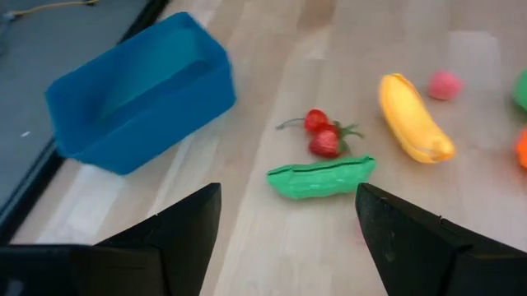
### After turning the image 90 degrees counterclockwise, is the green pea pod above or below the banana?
below

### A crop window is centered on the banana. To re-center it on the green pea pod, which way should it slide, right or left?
left

